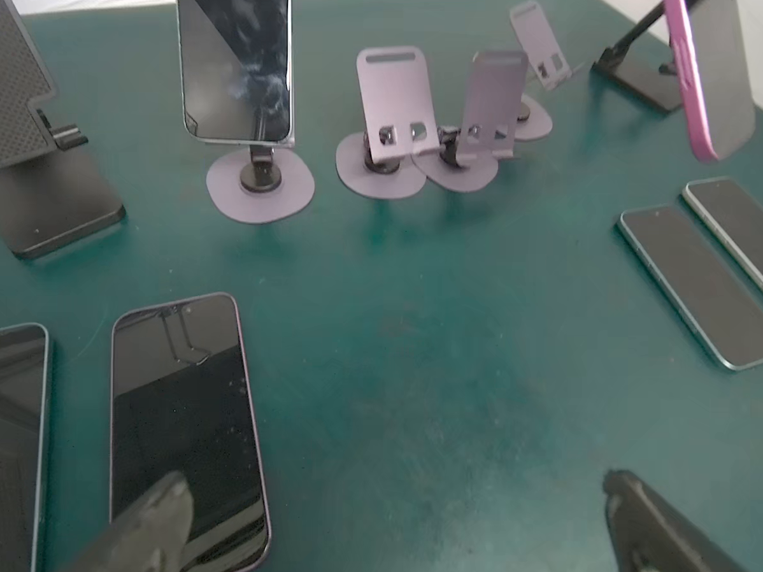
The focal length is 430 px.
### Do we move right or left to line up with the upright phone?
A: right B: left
B: left

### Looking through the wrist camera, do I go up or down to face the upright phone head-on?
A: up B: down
A: up

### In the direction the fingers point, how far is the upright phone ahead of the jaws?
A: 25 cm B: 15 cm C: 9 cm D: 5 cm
A: 25 cm

